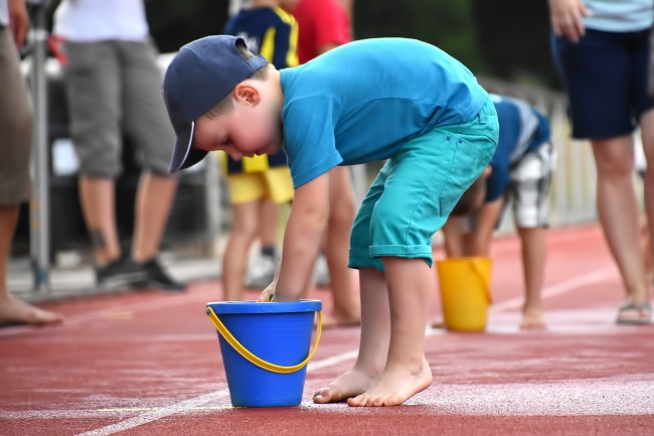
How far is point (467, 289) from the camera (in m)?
11.461
